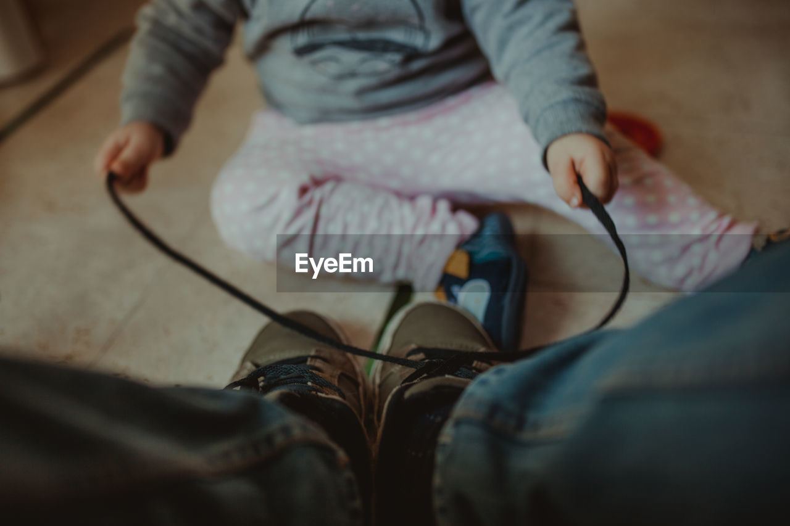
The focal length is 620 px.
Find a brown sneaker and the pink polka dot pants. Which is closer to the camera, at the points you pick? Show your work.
Brown sneaker: pixel (419, 404), depth ≈ 41.6 cm
Pink polka dot pants: pixel (440, 177), depth ≈ 62.8 cm
Compare the depths: 41.6 < 62.8
Closer: brown sneaker
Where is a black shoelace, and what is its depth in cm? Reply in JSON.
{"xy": [423, 365], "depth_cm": 46.5}
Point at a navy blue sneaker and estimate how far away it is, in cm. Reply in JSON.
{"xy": [488, 280], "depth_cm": 56.8}
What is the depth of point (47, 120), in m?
0.860
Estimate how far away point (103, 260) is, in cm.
66.4
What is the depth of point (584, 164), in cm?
46.9
